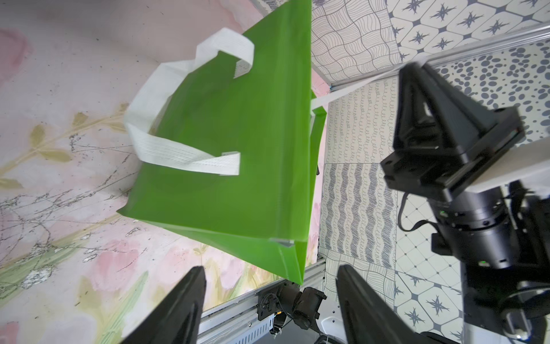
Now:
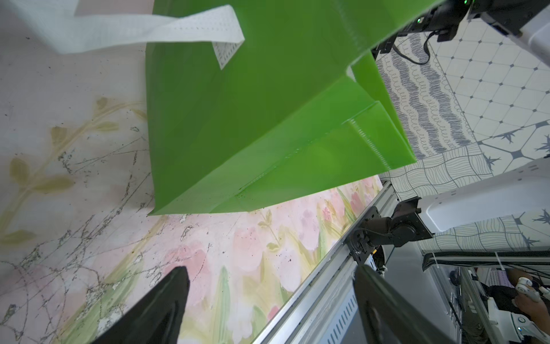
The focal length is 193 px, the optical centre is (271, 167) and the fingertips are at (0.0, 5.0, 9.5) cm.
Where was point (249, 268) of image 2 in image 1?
[166, 281]
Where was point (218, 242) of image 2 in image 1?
[154, 250]
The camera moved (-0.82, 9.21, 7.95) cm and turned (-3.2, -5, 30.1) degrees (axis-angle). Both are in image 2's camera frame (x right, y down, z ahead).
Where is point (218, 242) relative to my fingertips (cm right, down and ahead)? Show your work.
In image 1: (154, 250)
Lens distortion: small
Without the rotation = (154, 250) rotated by (3.2, 5, -30.1) degrees = (228, 275)
Parallax in y = 275 − 242 = 33 px
Pixels from centre = 275 − 167 = 108 px
Depth = (focal length × move down − pixels from centre × move ahead) ÷ parallax = (193 × 9.21 − 108 × 7.95) ÷ 33 = (1777.53 − 858.6) ÷ 33 = 918.93 ÷ 33 = 27.8 cm
Right of the camera ≈ -7.6 cm
Down from the camera ≈ 10.2 cm
From the fingertips = (right, down, depth) − fingertips = (-7.6, 10.2, 27.8) − (0.0, 5.0, 9.5) = (-7.6, 5.2, 18.3) cm
Between the fingers? no
